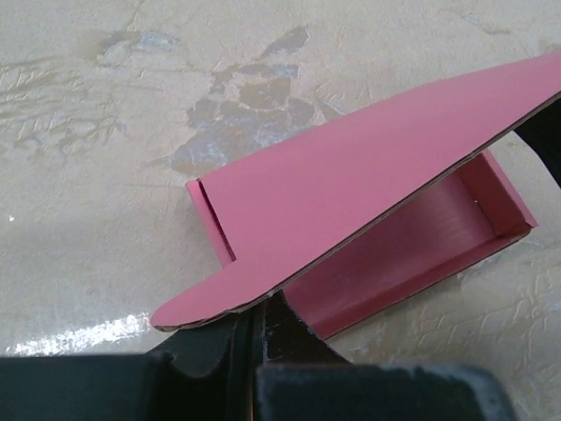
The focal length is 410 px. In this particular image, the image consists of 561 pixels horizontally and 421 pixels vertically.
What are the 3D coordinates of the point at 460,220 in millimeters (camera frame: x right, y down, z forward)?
(92, 5, 209)

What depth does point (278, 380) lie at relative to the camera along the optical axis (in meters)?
0.032

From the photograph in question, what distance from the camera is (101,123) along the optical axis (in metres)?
0.210

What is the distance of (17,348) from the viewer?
0.561 feet

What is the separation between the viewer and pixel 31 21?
22.9cm

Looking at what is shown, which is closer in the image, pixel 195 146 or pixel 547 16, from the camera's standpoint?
pixel 195 146

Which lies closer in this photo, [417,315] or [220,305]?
[220,305]

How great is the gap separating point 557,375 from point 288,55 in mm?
211

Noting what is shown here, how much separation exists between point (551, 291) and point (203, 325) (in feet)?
0.606

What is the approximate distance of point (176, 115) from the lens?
216 millimetres

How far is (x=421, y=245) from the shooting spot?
206 mm

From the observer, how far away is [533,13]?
0.864ft

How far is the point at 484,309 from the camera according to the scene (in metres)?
0.193

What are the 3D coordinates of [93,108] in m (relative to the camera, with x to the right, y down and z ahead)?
(-0.098, -0.053, 0.213)

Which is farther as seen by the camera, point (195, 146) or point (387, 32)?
point (387, 32)

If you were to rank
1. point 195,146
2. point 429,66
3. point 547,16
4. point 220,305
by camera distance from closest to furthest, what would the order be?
point 220,305, point 195,146, point 429,66, point 547,16

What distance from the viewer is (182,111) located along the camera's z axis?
217 millimetres

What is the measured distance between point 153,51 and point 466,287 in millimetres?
207

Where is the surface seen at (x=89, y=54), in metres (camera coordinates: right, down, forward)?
(-0.105, -0.086, 0.224)

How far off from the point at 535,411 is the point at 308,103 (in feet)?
0.599

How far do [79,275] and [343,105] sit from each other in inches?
6.23

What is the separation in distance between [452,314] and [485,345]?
0.066 feet

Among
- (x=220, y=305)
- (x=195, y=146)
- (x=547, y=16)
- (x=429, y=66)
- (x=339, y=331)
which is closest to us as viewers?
(x=220, y=305)
